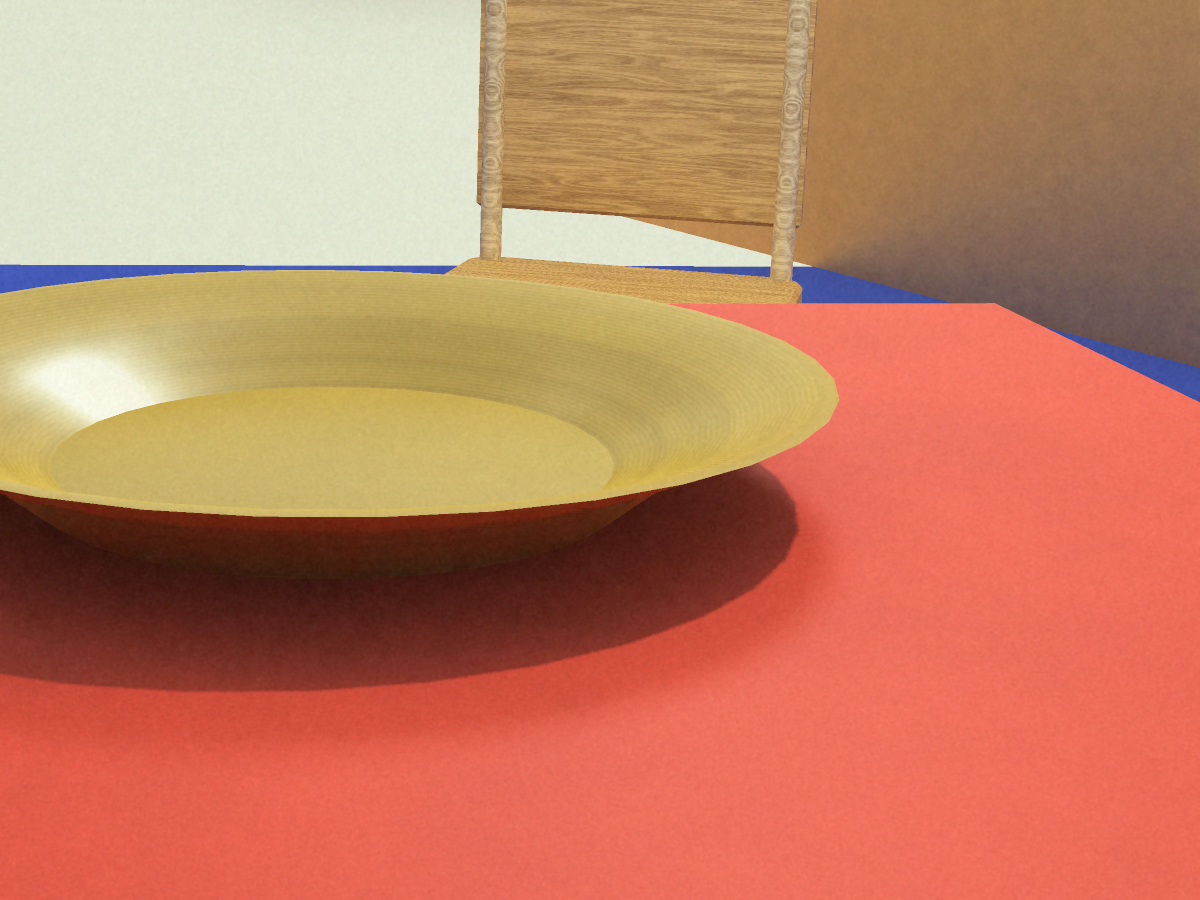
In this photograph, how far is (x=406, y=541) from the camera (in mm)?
240

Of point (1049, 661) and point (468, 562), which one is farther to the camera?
point (468, 562)

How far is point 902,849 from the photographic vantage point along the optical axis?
0.182 metres

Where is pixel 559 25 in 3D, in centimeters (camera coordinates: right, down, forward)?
(-5.1, -53.1, 227.3)

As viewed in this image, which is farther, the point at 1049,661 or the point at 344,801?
the point at 1049,661

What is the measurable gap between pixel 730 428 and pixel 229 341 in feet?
0.352

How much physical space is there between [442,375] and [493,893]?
179 millimetres

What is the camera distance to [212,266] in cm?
470.2

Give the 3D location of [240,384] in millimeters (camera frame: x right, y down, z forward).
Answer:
(-66, -12, 332)

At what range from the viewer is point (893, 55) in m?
4.708

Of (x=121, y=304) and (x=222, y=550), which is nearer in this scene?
(x=222, y=550)

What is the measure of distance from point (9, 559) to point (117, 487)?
0.024m

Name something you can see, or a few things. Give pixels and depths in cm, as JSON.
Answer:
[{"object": "plate", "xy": [373, 415], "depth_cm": 31.8}]

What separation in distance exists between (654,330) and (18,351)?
4.45 inches

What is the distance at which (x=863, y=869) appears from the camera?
0.178 metres

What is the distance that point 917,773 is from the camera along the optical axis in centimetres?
19.9

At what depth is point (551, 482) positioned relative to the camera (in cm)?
28.4

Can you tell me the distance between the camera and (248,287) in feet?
1.165
